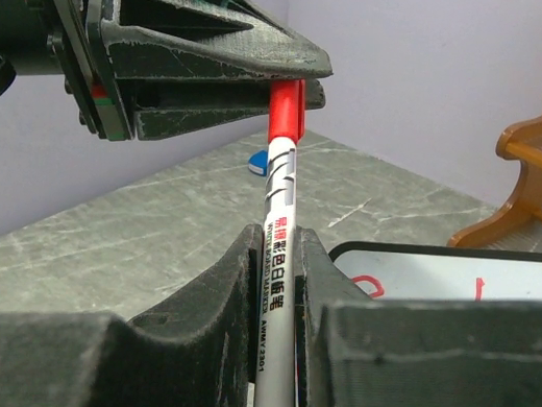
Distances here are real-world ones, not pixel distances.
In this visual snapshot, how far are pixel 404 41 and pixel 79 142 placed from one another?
1.640ft

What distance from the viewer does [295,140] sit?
168mm

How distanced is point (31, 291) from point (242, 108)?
0.424m

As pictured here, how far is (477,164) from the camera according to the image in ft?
2.178

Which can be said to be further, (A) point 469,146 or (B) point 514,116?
(A) point 469,146

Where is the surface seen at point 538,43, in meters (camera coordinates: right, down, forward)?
(0.343, -0.205, 0.548)

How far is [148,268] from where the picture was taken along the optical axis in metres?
0.538

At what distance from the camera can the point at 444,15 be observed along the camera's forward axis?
0.620 meters

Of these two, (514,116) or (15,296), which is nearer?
(15,296)

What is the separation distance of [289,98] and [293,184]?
0.035 m

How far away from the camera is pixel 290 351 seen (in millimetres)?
118

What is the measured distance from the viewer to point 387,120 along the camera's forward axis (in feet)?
2.461

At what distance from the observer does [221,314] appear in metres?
0.083

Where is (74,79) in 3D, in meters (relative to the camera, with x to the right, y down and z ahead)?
(-0.070, -0.044, 0.164)

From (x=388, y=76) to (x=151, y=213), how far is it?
427mm

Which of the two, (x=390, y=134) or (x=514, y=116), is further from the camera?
(x=390, y=134)

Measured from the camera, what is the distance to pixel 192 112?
0.603ft

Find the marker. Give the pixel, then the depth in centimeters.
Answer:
(278, 186), 15.6 centimeters
